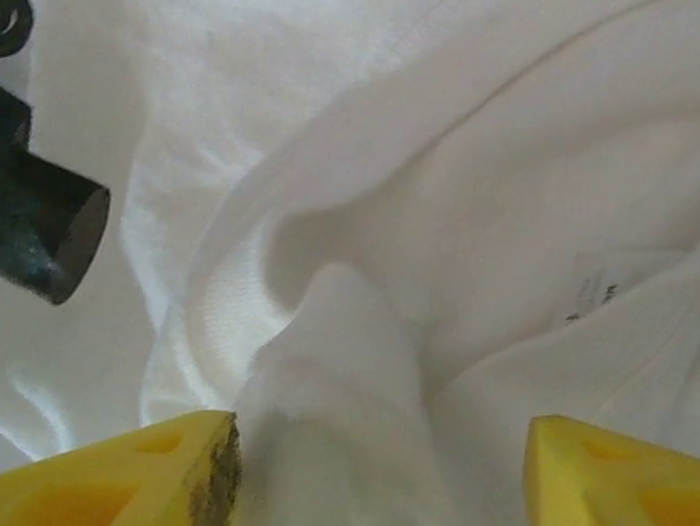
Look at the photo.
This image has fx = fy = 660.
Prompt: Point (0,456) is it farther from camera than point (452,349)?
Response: yes

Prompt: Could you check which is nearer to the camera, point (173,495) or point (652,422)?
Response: point (173,495)

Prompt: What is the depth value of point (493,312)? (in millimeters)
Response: 132 mm

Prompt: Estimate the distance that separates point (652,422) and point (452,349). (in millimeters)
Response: 41 mm

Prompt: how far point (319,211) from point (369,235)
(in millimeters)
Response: 12 mm

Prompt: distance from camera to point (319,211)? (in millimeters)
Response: 133 mm

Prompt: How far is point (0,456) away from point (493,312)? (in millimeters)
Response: 218 mm

